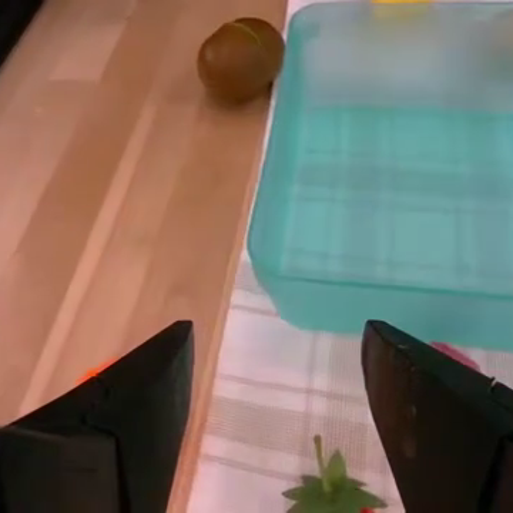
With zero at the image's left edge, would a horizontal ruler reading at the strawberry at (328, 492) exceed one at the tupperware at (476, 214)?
No.
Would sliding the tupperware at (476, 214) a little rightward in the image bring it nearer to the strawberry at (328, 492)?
No.
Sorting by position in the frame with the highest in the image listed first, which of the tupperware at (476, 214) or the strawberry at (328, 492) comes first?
The tupperware.
